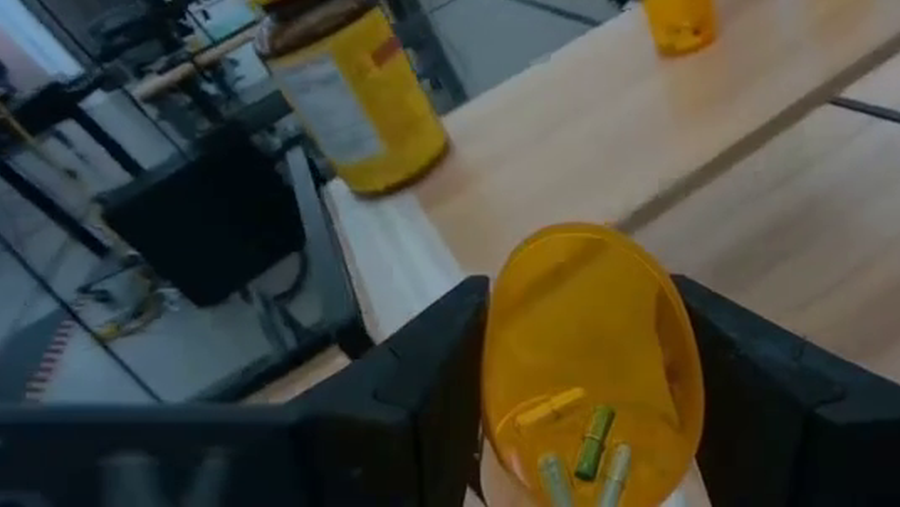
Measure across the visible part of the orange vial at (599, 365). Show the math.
Physical span ≈ 3.6 cm
Edges: (482, 365), (701, 365)
Apparent span = 701 − 482 = 219 px
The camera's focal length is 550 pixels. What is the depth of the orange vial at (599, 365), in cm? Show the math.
Distance from the camera = focal length × physical span / apparent span = 550 × 3.6 / 219 = 9.0 cm
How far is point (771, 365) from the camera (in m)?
0.069
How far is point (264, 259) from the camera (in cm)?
243.7
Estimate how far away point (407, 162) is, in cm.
31.4
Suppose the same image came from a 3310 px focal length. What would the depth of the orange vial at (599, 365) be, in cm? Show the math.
Distance from the camera = focal length × physical span / apparent span = 3310 × 3.6 / 219 = 54.4 cm
